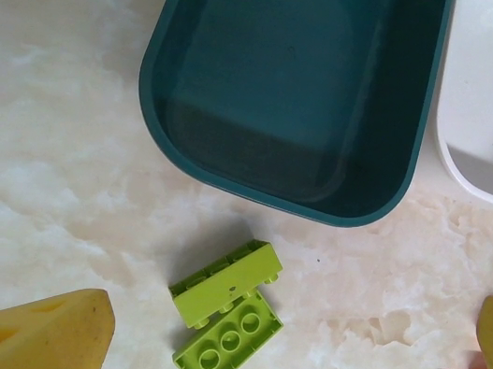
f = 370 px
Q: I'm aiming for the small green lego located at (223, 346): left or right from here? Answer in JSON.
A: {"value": "left"}
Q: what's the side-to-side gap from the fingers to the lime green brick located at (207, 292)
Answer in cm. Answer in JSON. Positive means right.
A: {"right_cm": -5.0}
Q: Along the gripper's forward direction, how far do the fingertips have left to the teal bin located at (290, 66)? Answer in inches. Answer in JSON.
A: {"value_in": 8.3}
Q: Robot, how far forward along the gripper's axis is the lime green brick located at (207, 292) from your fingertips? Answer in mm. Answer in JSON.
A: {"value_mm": 88}
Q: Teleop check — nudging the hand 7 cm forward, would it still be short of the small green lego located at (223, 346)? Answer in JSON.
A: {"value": true}
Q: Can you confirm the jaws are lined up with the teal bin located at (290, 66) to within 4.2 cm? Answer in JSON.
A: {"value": true}
